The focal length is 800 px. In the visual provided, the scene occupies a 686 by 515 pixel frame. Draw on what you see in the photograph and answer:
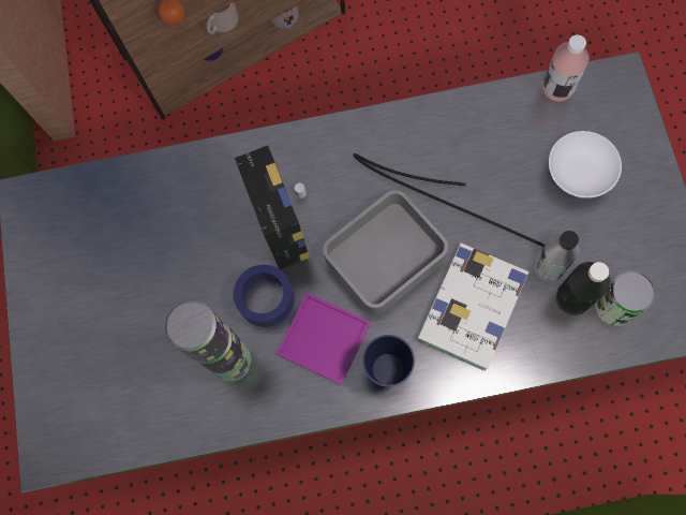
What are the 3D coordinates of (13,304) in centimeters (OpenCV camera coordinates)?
(-62.0, 8.8, 151.1)

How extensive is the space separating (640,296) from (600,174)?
11.18 inches

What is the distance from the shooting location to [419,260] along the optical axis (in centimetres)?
149.5

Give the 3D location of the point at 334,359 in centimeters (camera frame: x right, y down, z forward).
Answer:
(-1.5, 18.5, 144.9)

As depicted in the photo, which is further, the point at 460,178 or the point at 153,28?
the point at 153,28

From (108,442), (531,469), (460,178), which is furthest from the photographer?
(531,469)

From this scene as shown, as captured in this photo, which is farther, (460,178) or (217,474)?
(217,474)

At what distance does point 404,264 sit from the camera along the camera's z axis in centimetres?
149.4

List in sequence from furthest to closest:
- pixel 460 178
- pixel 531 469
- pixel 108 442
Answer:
1. pixel 531 469
2. pixel 460 178
3. pixel 108 442

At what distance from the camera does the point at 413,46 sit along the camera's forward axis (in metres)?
2.51

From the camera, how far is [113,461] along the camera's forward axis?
141.9 cm

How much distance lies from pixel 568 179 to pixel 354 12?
50.12 inches

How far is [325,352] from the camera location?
1.45 meters

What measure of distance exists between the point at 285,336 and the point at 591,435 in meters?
1.09

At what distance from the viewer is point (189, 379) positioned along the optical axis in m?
1.46

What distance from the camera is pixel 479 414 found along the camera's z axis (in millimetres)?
2184

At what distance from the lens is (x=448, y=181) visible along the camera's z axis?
5.029ft

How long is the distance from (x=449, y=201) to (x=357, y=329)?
304 millimetres

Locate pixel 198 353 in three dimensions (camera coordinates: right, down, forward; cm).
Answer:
(-20.8, 13.9, 116.1)

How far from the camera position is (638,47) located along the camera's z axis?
2475 mm

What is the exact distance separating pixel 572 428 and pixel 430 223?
0.99 metres

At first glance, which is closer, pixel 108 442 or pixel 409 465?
pixel 108 442

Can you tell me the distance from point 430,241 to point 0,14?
1.30 m
